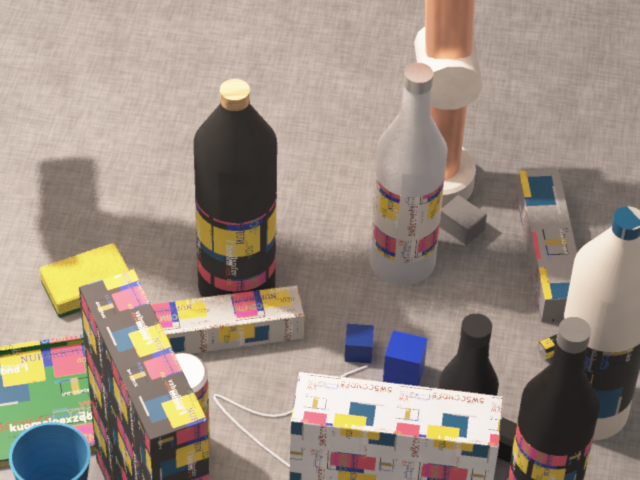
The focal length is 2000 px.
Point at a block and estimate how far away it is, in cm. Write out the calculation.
Position in the image: (404, 359)
Endpoints: (385, 355), (424, 362)
Span in the image = sqrt((424 - 385)^2 + (362 - 355)^2) = 40 px
True span: about 4.3 cm
Distance = focal length * true span / span in the image = 2000 * 4.3 / 40 = 215.0 cm
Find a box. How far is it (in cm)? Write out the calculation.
Position in the image: (547, 238)
Endpoints: (527, 248), (573, 238)
Span in the image = sqrt((573 - 527)^2 + (248 - 238)^2) = 47 px
True span: about 5.3 cm
Distance = focal length * true span / span in the image = 2000 * 5.3 / 47 = 225.5 cm
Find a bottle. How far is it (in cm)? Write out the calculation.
Position in the image: (408, 186)
Endpoints: (375, 170), (444, 176)
Span in the image = sqrt((444 - 375)^2 + (176 - 170)^2) = 69 px
True span: about 7.5 cm
Distance = focal length * true span / span in the image = 2000 * 7.5 / 69 = 217.4 cm
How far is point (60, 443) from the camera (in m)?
2.05
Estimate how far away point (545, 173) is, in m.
2.34
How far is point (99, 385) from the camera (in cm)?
194.6
